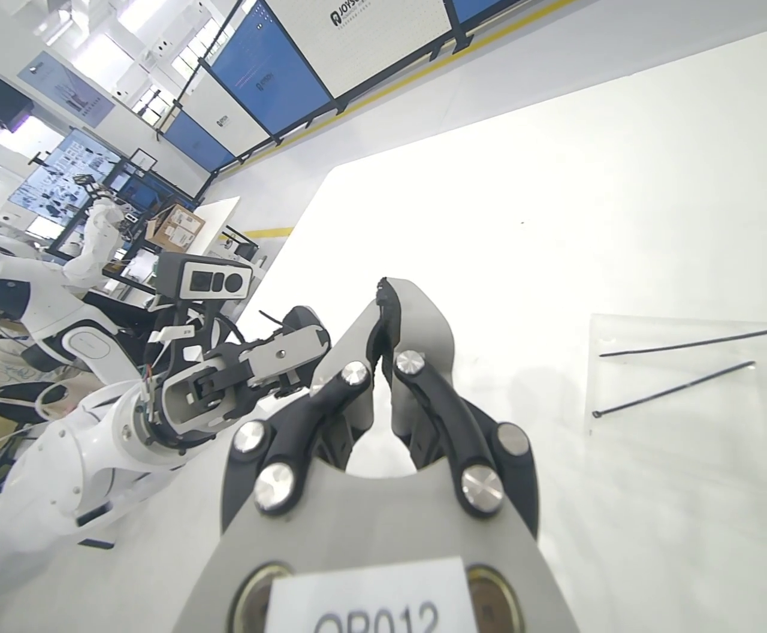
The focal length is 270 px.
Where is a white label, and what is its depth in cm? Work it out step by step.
Pixel: (424, 596)
Edge pixels: (270, 595), (469, 595)
Span in the image = 469 - 270 = 199 px
Real span ≈ 3.3 cm
Depth = focal length · real span / span in the image = 270 · 3.3 / 199 = 4.5 cm
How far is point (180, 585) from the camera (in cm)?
127.5
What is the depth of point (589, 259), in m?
0.270
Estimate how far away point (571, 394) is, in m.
0.228
